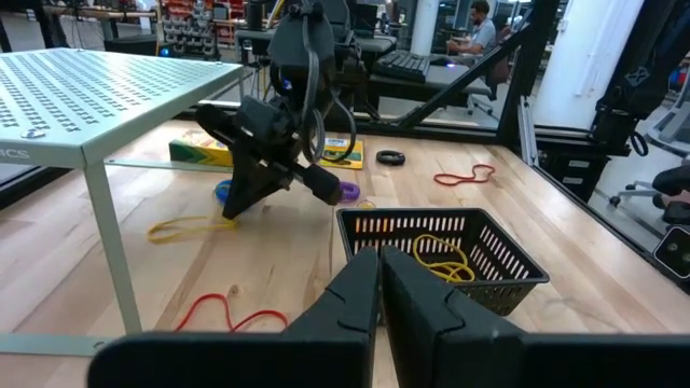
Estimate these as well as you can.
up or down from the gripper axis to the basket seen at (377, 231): Down
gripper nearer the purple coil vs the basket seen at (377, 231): The basket
